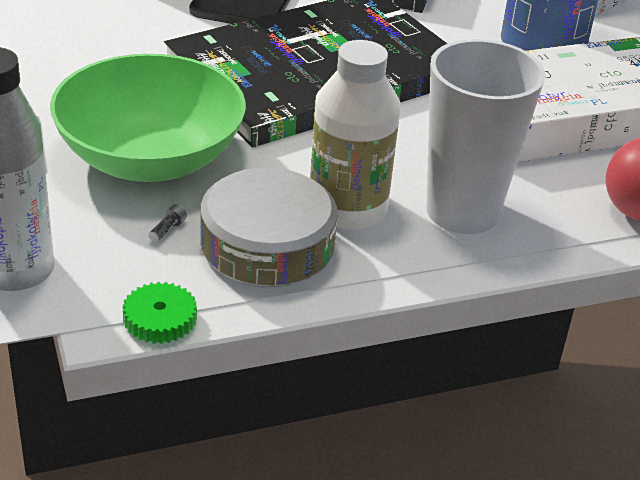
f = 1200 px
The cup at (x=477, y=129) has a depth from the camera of 29 inches.
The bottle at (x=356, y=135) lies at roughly 29 inches from the camera.
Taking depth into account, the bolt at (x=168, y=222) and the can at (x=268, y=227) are 3 inches apart.
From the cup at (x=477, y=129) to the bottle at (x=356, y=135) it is 3 inches.
